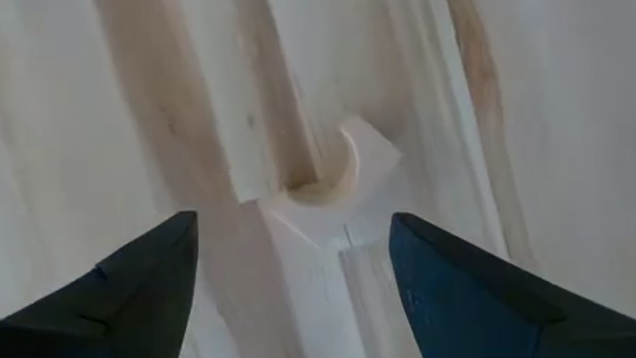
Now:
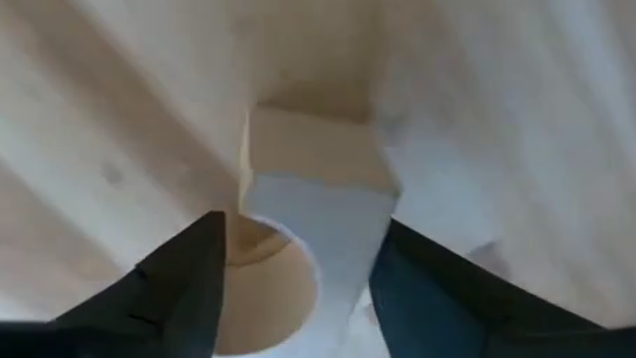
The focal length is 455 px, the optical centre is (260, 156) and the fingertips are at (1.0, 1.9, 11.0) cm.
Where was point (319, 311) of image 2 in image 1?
[355, 189]
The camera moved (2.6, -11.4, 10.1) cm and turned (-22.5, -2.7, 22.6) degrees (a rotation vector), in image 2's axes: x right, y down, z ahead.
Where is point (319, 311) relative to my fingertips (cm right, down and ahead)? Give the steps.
Same point in image 1: (355, 189)
Lens distortion: small
With the camera's turn undone = (355, 189) rotated by (22.5, 2.7, -22.6) degrees = (353, -39)
Disparity in y = -39 - 311 = -350 px
Pixels from centre = -39 - 156 = -195 px
Depth = (focal length * move down - pixels from centre * move ahead) / disparity = (455 * (-11.4) - (-195) * 10.1) / (-350) = (-5187 - (-1969.5)) / (-350) = -3217.5 / (-350) = 9.2 cm
Right of the camera = (x - centre x) * depth / focal length = (319 - 260) * 9.2 / 455 = 1.2 cm
Down from the camera = (y - centre y) * depth / focal length = (311 - 156) * 9.2 / 455 = 3.1 cm
From the fingertips = (right, down, depth) - fingertips = (1.2, 3.1, 9.2) - (1.0, 1.9, 11.0) = (0.2, 1.2, -1.8) cm
Between the fingers? yes
